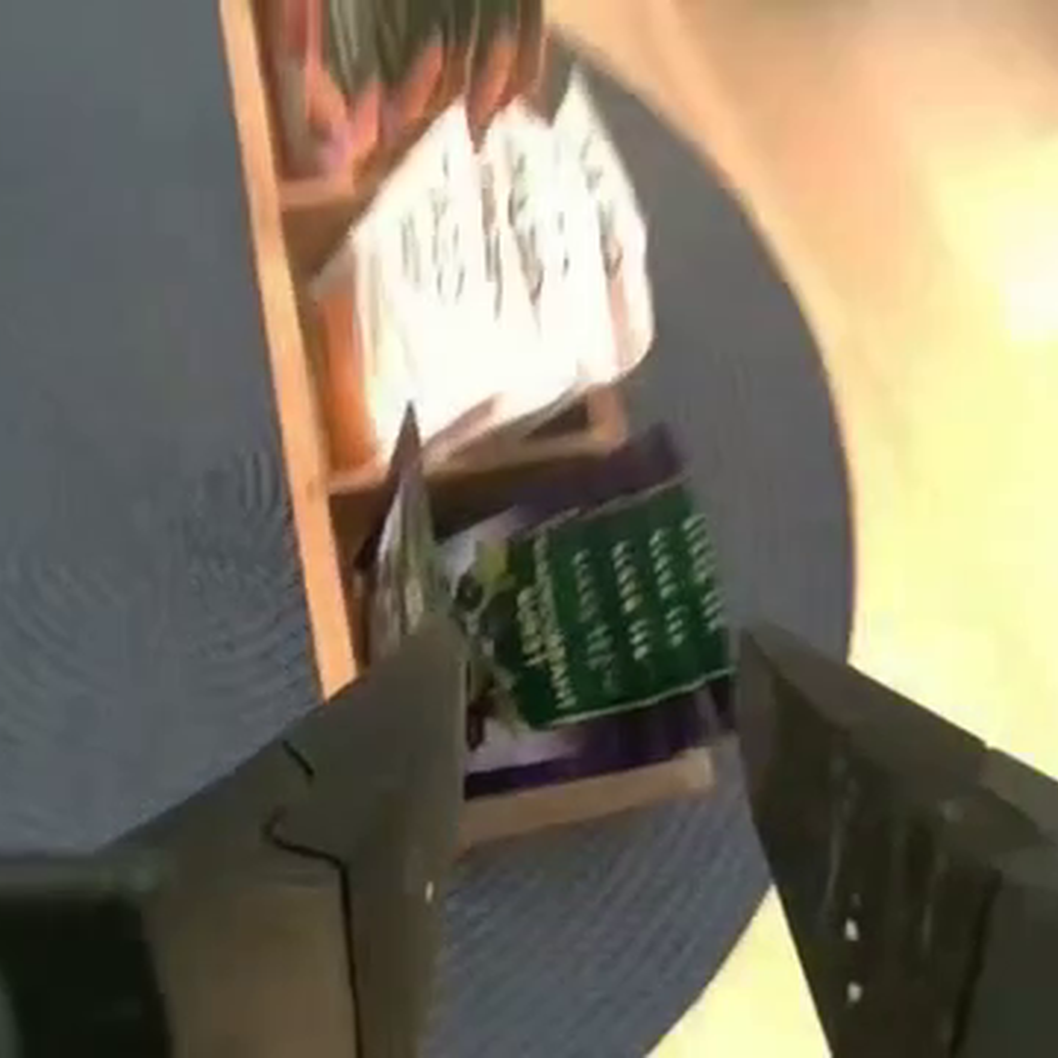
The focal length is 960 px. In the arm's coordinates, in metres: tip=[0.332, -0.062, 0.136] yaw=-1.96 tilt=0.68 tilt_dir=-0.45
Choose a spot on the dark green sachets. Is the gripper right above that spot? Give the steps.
Dark green sachets: at (603, 601)
Going straight down, the gripper lands at: (552, 756)
Offset right in the picture ~ 0.010 m
Offset up in the picture ~ 0.030 m
Picture right, in the arm's axes = (cos(yaw), sin(yaw)) = (cos(-1.96), sin(-1.96)) = (-0.379, -0.925)
Picture up, in the arm's axes = (-sin(yaw), cos(yaw)) = (0.925, -0.379)
Move = offset right * picture right + offset up * picture up = 0.010 * (-0.379, -0.925) + 0.030 * (0.925, -0.379) = (0.024, -0.021) m
New position = tip + move = (0.332, -0.062) + (0.024, -0.021) = (0.356, -0.083) m
Distance to move = sqrt(0.024**2 + (-0.021)**2) = 0.032 m
Lined up (within 0.02 m)? 0.032 >= 0.02, so no
